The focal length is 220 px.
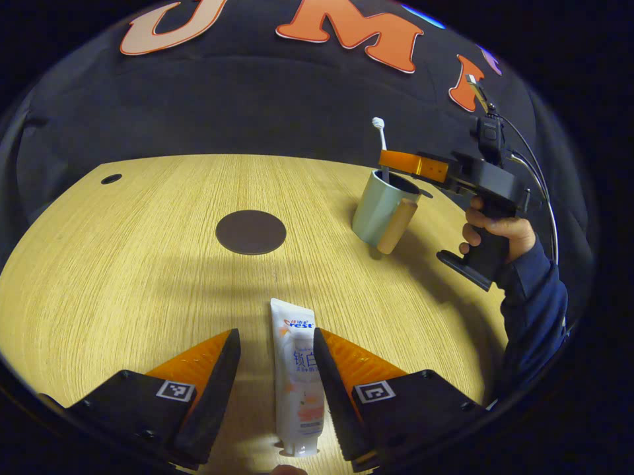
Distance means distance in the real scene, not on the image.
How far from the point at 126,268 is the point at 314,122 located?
60.6 cm

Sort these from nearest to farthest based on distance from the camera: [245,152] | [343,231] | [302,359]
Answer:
[302,359], [343,231], [245,152]

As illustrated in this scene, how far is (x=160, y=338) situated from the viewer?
5.55 inches

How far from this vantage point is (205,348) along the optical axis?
0.324 feet

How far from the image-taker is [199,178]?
408 mm

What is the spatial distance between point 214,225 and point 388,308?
0.283m

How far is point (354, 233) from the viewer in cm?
36.3

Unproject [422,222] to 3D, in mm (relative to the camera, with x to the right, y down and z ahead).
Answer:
(262, -42, 472)

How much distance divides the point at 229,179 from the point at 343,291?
36.3 centimetres

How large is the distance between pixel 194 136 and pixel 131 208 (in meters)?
0.323

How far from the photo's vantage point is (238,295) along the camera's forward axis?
21.3 cm

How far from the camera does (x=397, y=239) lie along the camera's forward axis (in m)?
0.276

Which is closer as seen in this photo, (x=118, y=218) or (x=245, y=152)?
(x=118, y=218)

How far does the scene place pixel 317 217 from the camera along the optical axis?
1.237 ft

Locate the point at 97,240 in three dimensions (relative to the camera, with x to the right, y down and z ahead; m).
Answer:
(-0.338, 0.001, 0.195)

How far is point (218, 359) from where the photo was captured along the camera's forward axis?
3.53 inches

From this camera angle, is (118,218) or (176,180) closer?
(118,218)

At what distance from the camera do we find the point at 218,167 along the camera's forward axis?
0.470 m

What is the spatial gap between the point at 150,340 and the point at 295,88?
2.145ft

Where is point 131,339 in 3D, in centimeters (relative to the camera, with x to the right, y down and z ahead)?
(-17.7, 11.7, 12.4)

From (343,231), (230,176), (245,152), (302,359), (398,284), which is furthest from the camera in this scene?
(245,152)

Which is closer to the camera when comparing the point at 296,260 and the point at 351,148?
the point at 296,260

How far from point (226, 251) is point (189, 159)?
0.428m
